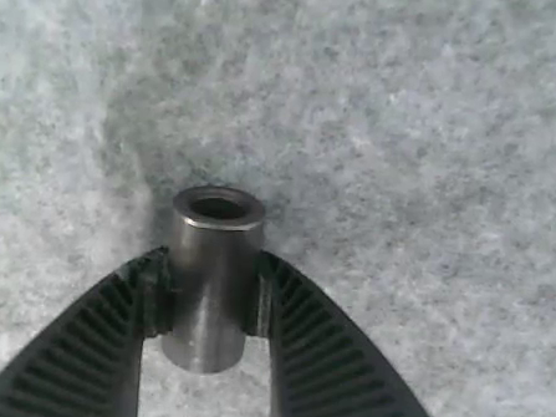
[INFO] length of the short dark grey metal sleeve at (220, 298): 39mm
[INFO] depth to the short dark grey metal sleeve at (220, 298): 112mm
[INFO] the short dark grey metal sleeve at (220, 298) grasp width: 17mm
